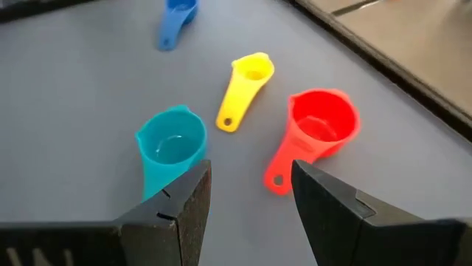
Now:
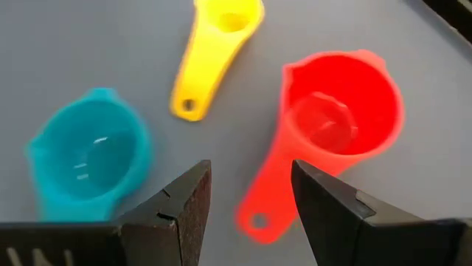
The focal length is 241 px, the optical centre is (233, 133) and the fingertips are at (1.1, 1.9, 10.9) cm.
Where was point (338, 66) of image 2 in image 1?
[321, 98]
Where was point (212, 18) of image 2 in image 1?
[242, 73]
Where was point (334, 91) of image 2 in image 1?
[320, 114]
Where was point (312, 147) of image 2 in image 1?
[309, 137]
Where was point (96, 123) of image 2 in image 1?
[175, 126]
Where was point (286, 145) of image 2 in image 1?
[293, 136]
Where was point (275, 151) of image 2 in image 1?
[286, 142]
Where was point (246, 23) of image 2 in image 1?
[263, 76]
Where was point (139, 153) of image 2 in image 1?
[205, 141]
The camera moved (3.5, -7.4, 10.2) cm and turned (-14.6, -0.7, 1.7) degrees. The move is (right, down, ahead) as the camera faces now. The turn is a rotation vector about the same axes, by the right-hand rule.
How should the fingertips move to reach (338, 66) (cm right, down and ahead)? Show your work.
Match in image 1: (321, 98)
Lens distortion: small
With the camera's turn undone = (321, 98) rotated by (14.6, 0.7, -1.7) degrees = (329, 28)
Disparity in y = 28 - 66 = -38 px
Pixels from centre = 28 - 133 = -105 px
Depth = (focal length · move down - pixels from centre · move ahead) / disparity = (241 · (-7.4) - (-105) · 10.2) / (-38) = (-1783.4 - (-1071)) / (-38) = -712.4 / (-38) = 18.7 cm
Right of the camera = (x - centre x) · depth / focal length = (338 - 233) · 18.7 / 241 = 8.1 cm
Down from the camera = (y - centre y) · depth / focal length = (66 - 133) · 18.7 / 241 = -5.2 cm
Offset = (right, down, depth) - fingertips = (8.1, -5.2, 18.7) - (1.1, 1.9, 10.9) = (7.0, -7.1, 7.8) cm
Between the fingers? no
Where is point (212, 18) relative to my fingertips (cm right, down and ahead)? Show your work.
Match in image 1: (242, 73)
Lens distortion: small
With the camera's turn undone = (242, 73) rotated by (14.6, 0.7, -1.7) degrees = (243, 1)
Disparity in x = 243 - 212 = 31 px
Pixels from centre = 243 - 233 = 10 px
Depth = (focal length · move right - pixels from centre · move ahead) / disparity = (241 · 3.5 - 10 · 10.2) / 31 = (843.5 - 102) / 31 = 741.5 / 31 = 23.9 cm
Right of the camera = (x - centre x) · depth / focal length = (212 - 233) · 23.9 / 241 = -2.1 cm
Down from the camera = (y - centre y) · depth / focal length = (18 - 133) · 23.9 / 241 = -11.4 cm
Offset = (right, down, depth) - fingertips = (-2.1, -11.4, 23.9) - (1.1, 1.9, 10.9) = (-3.2, -13.3, 13.0) cm
Between the fingers? no
